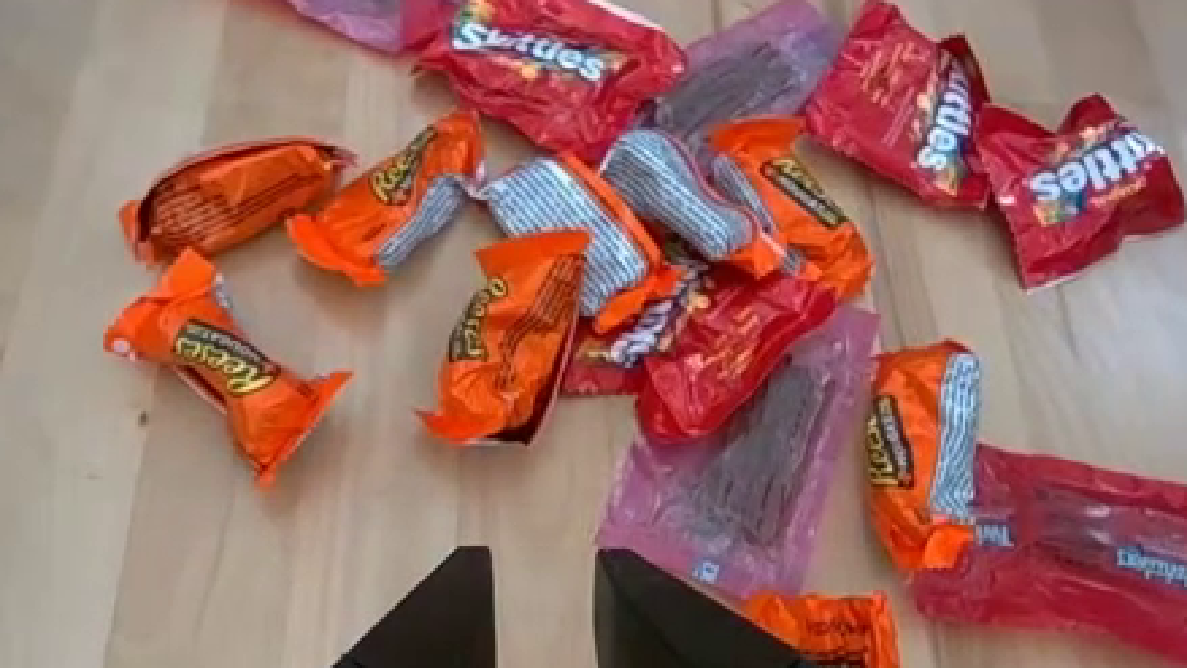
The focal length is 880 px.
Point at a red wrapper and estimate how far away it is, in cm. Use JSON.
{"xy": [1085, 185], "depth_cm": 30.7}
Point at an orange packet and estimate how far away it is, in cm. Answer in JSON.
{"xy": [174, 331], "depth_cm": 25.0}
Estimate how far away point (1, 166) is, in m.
0.290
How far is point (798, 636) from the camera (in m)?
0.234
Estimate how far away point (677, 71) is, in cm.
32.4
